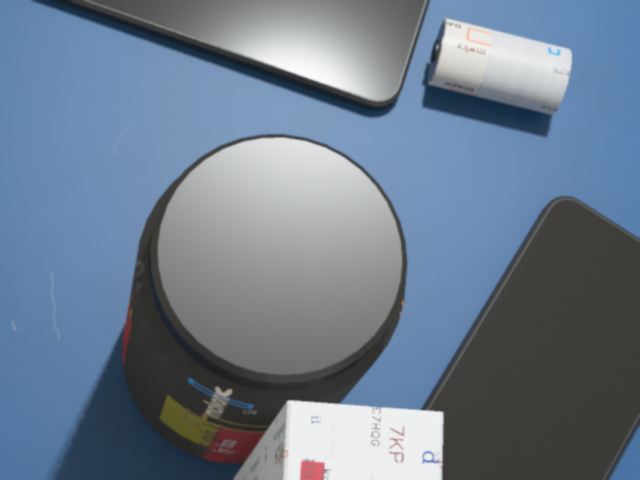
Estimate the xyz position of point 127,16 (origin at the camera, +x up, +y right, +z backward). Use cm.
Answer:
(8.4, -7.3, -63.0)

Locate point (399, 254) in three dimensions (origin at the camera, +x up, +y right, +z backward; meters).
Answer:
(-0.004, 0.023, -0.484)

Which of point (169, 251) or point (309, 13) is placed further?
point (309, 13)

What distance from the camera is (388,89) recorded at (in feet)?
2.089

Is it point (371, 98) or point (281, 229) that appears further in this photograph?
point (371, 98)

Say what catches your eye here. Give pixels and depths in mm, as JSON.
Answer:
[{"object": "battery", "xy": [499, 66], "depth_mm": 628}]

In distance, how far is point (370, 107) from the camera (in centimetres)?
63.8

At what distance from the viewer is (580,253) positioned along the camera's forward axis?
630mm

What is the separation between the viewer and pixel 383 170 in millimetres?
636

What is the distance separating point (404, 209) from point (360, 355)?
165 mm

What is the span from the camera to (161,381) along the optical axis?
1.701ft

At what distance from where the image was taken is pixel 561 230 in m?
0.631

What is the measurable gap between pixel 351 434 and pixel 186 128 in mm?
233

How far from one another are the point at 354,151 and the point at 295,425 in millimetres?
231

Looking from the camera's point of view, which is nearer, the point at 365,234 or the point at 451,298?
the point at 365,234

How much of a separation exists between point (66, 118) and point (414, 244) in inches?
5.47

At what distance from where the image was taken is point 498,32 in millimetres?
636

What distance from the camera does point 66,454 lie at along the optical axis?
1.927 ft
